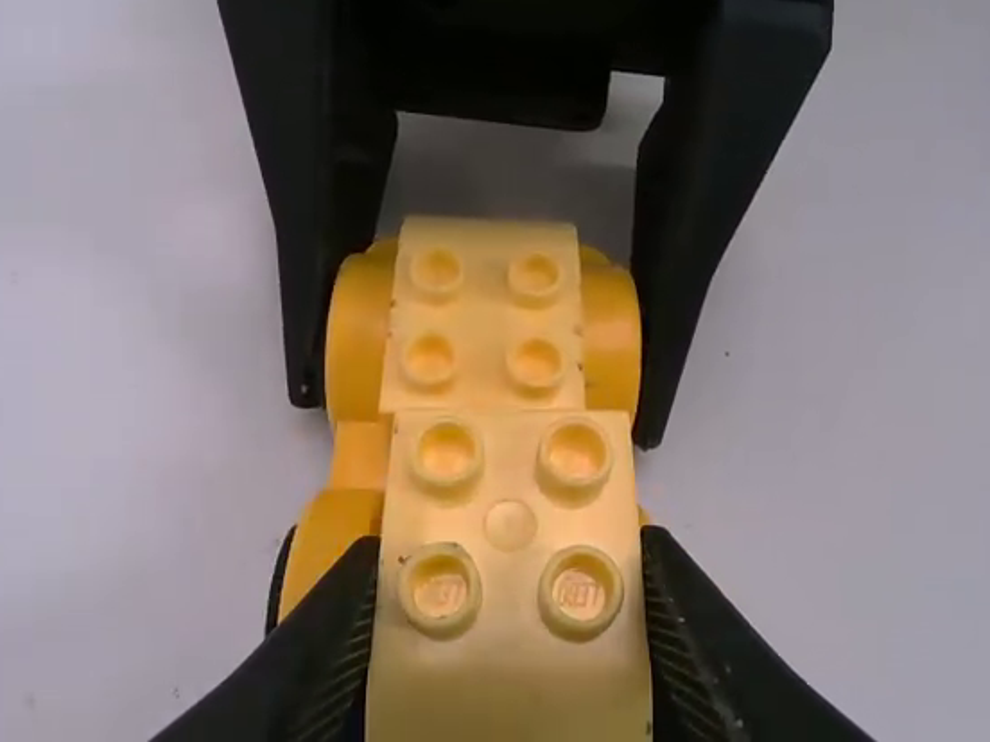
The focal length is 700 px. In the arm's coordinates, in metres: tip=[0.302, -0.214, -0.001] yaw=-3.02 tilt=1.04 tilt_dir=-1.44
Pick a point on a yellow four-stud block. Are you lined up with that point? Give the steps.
Yellow four-stud block: pixel (508, 509)
Going straight down, the gripper lands at: (510, 572)
Gap right in the image ≈ 0.001 m
Gap up in the image ≈ 0.005 m
Image right, in the arm's axes = (cos(yaw), sin(yaw)) = (cos(-3.02), sin(-3.02)) = (-0.993, -0.121)
Image up, in the arm's axes = (-sin(yaw), cos(yaw)) = (0.121, -0.993)
Move = gap right · image right + gap up · image up = 0.001 · (-0.993, -0.121) + 0.005 · (0.121, -0.993) = (0.000, -0.005) m
New position = tip + move = (0.302, -0.214) + (0.000, -0.005) = (0.302, -0.219) m
Distance to move = √(0.000² + (-0.005)²) = 0.005 m
Lined up (within 0.02 m)? 0.005 < 0.02, so yes
